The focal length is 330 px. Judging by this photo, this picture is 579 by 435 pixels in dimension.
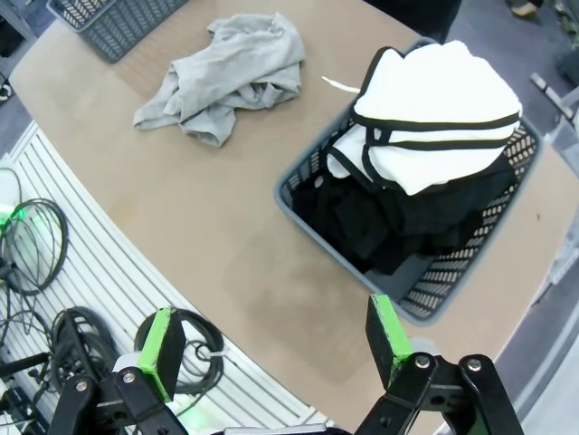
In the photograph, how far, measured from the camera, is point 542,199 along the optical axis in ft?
1.451

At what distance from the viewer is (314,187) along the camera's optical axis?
1.398ft

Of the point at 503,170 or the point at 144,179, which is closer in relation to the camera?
the point at 503,170

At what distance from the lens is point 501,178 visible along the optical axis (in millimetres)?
314

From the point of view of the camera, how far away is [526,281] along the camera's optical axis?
0.425m

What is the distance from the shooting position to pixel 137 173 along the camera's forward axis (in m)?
0.486

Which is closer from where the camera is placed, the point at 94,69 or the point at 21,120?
the point at 94,69

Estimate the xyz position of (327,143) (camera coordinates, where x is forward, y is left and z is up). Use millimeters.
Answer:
(363, -43, 93)

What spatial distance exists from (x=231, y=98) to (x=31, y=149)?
64.5 centimetres

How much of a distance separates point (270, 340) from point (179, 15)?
2.011ft

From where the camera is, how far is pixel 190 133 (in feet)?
1.606

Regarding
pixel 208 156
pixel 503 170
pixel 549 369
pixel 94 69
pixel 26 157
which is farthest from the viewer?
pixel 549 369

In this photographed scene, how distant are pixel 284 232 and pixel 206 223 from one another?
11.4 centimetres

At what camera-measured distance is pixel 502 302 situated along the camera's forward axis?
0.424 metres

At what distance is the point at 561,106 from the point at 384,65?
184.5 centimetres

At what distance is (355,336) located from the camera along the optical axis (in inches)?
16.98

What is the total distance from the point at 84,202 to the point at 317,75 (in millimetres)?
559

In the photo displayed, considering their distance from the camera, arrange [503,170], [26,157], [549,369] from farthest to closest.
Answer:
[549,369] > [26,157] > [503,170]

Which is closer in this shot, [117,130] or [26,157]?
[117,130]

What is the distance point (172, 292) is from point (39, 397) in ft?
1.534

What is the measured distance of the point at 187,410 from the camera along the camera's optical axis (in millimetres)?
556

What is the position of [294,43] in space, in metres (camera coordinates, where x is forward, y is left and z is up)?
(0.449, -0.008, 0.276)

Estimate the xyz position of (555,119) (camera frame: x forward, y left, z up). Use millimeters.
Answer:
(1360, -1530, 611)
